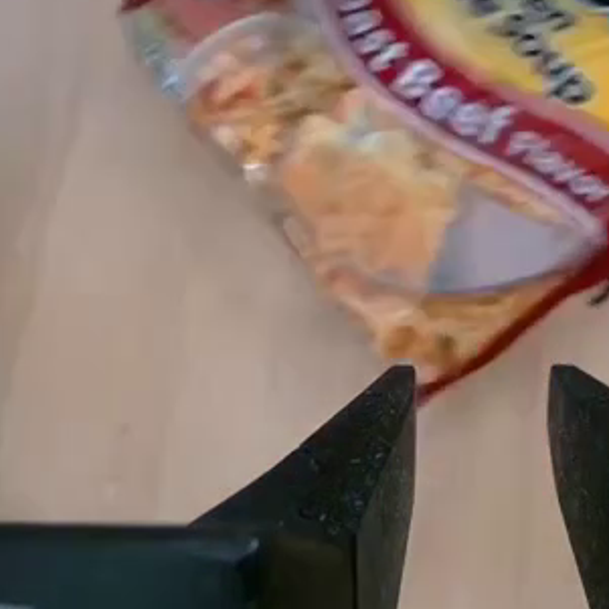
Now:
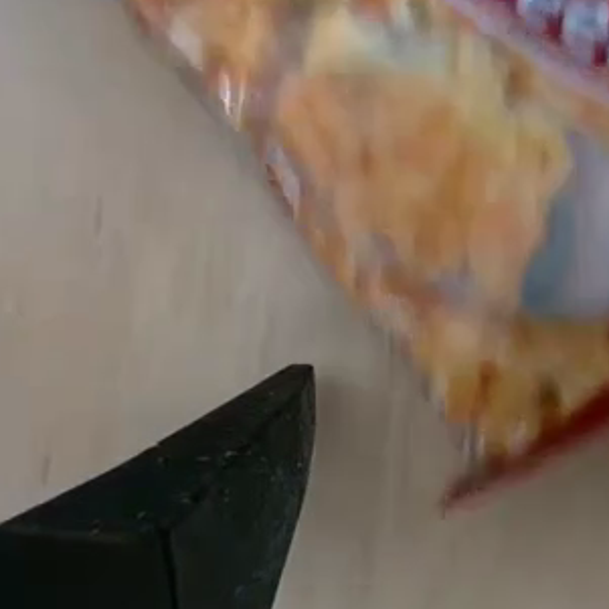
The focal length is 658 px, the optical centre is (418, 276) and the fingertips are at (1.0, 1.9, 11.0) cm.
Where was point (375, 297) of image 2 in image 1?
[341, 288]
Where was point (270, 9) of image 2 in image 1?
[277, 115]
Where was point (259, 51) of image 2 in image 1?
[271, 141]
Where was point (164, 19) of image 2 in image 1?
[212, 122]
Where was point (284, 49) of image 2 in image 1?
[285, 139]
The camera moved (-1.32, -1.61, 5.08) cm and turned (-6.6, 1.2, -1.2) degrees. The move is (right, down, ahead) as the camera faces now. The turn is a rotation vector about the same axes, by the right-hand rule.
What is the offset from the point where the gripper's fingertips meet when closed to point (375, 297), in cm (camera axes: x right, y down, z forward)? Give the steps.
In image 1: (341, 288)
Lens distortion: small
With the camera's turn undone = (341, 288) rotated by (6.6, -1.2, 1.2) degrees = (327, 210)
Parallax in y = 210 - 297 = -87 px
Pixels from centre = 210 - 276 = -66 px
Depth = (focal length * move down - pixels from centre * move ahead) / parallax = (658 * (-1.61) - (-66) * 5.08) / (-87) = (-1059.38 - (-335.28)) / (-87) = -724.1 / (-87) = 8.3 cm
Right of the camera = (x - centre x) * depth / focal length = (375 - 418) * 8.3 / 658 = -0.5 cm
Down from the camera = (y - centre y) * depth / focal length = (297 - 276) * 8.3 / 658 = 0.3 cm
Offset = (right, down, depth) - fingertips = (-0.5, 0.3, 8.3) - (1.0, 1.9, 11.0) = (-1.5, -1.6, -2.7) cm
Would the fingertips close on that exact spot? no
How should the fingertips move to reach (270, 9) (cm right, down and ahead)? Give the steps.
In image 1: (277, 115)
Lens distortion: small, but the shift is too small to rely on once the turn is undone
Depth by eye: about 9.2 cm
Right of the camera = (x - centre x) * depth / focal length = (270 - 418) * 9.2 / 658 = -2.1 cm
Down from the camera = (y - centre y) * depth / focal length = (9 - 276) * 9.2 / 658 = -3.7 cm
Offset = (right, down, depth) - fingertips = (-2.1, -3.7, 9.2) - (1.0, 1.9, 11.0) = (-3.1, -5.6, -1.8) cm
Would the fingertips close on that exact spot? no
